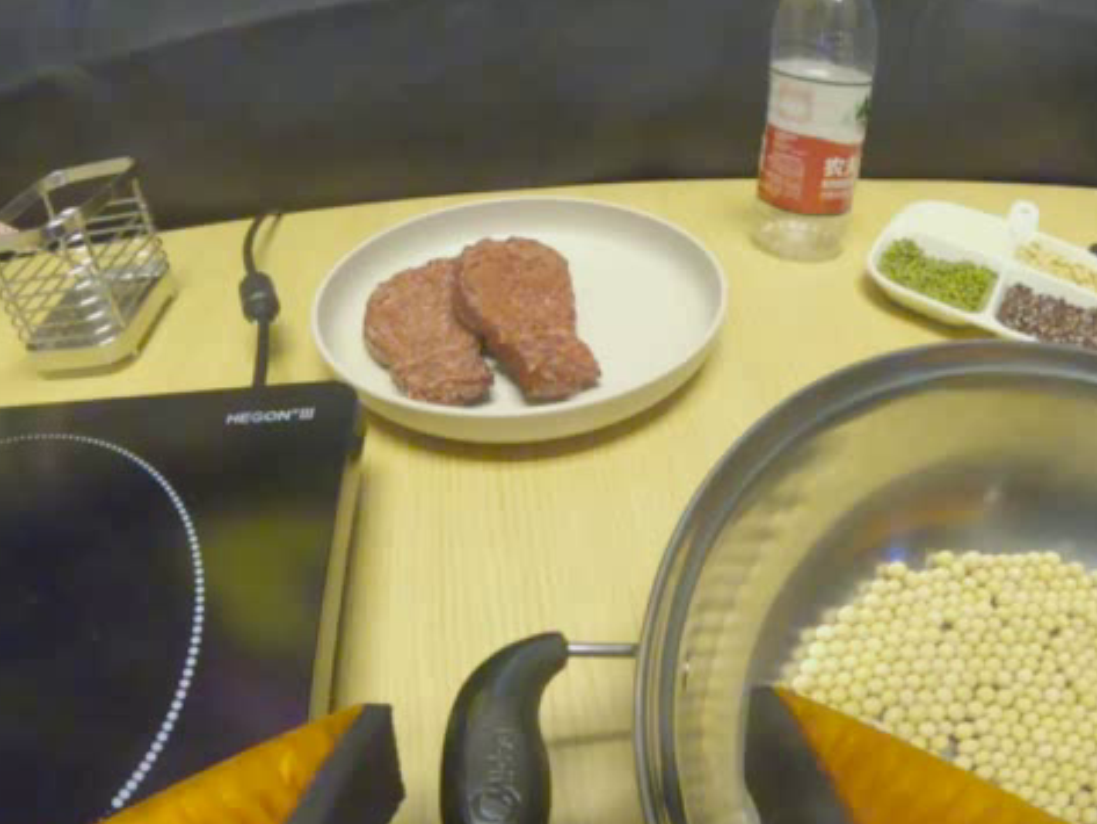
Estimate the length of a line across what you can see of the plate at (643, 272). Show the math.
Actual size ≈ 21.4 cm
Opposite edges: (311, 319), (720, 319)
Size in the image = 720 - 311 = 409 px
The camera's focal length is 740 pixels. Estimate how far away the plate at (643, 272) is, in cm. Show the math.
Depth = focal length · actual size / size in the image = 740 · 21.4 / 409 = 38.7 cm
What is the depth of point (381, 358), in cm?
37.0
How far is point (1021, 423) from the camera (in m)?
0.229
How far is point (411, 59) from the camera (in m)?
0.466
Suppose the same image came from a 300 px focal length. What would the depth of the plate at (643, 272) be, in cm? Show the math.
Depth = focal length · actual size / size in the image = 300 · 21.4 / 409 = 15.7 cm
